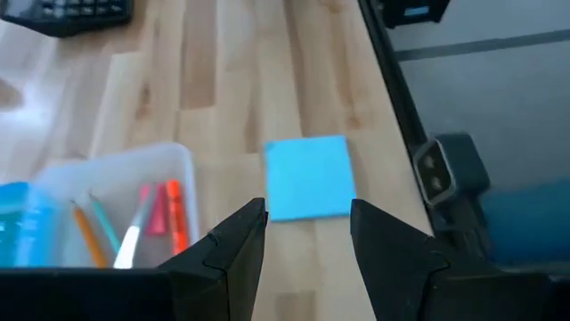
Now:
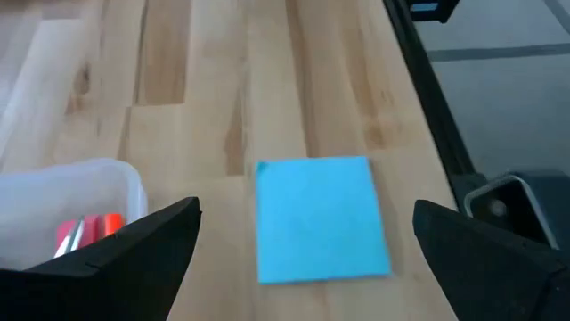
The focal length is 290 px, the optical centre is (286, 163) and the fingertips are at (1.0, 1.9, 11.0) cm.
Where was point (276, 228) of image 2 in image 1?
[280, 186]
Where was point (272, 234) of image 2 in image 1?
[278, 190]
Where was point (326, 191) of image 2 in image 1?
[314, 160]
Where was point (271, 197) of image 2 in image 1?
[276, 166]
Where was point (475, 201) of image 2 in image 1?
[419, 161]
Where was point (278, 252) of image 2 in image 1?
[282, 201]
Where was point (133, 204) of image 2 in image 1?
[186, 173]
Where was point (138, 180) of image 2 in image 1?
[188, 158]
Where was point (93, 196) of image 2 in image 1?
[161, 169]
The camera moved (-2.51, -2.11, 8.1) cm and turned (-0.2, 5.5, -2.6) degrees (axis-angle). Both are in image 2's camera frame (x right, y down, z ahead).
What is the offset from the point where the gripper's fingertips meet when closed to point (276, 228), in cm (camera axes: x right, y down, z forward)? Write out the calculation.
In image 1: (280, 186)
Lens distortion: small
Corrected for the turn = (280, 186) rotated by (0.2, -5.5, 2.6) degrees = (251, 184)
Shift in y = 184 - 228 = -44 px
Pixels from centre = 184 - 163 = 21 px
Depth = (focal length · move down - pixels from centre · move ahead) / shift = (290 · (-2.11) - 21 · 8.1) / (-44) = (-611.9 - 170.1) / (-44) = -782 / (-44) = 17.8 cm
Right of the camera = (x - centre x) · depth / focal length = (276 - 286) · 17.8 / 290 = -0.6 cm
Down from the camera = (y - centre y) · depth / focal length = (228 - 163) · 17.8 / 290 = 4.0 cm
From the fingertips = (right, down, depth) - fingertips = (-0.6, 4.0, 17.8) - (1.0, 1.9, 11.0) = (-1.6, 2.1, 6.8) cm
Would closing now pinch that exact spot? no
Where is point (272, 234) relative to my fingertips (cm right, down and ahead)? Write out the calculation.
In image 1: (278, 190)
Lens distortion: small
Corrected for the turn = (278, 190) rotated by (0.2, -5.5, 2.6) degrees = (249, 188)
Shift in y = 188 - 234 = -46 px
Pixels from centre = 188 - 163 = 25 px
Depth = (focal length · move down - pixels from centre · move ahead) / shift = (290 · (-2.11) - 25 · 8.1) / (-46) = (-611.9 - 202.5) / (-46) = -814.4 / (-46) = 17.7 cm
Right of the camera = (x - centre x) · depth / focal length = (272 - 286) · 17.7 / 290 = -0.9 cm
Down from the camera = (y - centre y) · depth / focal length = (234 - 163) · 17.7 / 290 = 4.3 cm
From the fingertips = (right, down, depth) - fingertips = (-0.9, 4.3, 17.7) - (1.0, 1.9, 11.0) = (-1.9, 2.4, 6.7) cm
Would closing now pinch that exact spot? no
